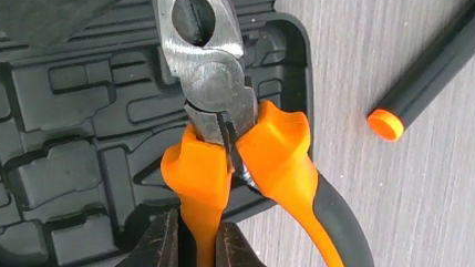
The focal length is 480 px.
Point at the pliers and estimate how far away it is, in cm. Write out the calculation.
Pixel: (248, 136)
Edge pixels: (161, 163), (308, 121)
Size in pixels = sqrt((308 - 161)^2 + (163 - 121)^2) = 153 px
Physical size ≈ 3.9 cm
Depth = focal length * physical size / size in pixels = 480 * 3.9 / 153 = 12.2 cm
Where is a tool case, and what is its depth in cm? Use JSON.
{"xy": [59, 120], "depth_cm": 28.6}
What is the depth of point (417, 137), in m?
0.491
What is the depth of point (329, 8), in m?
0.395
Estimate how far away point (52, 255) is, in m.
0.309
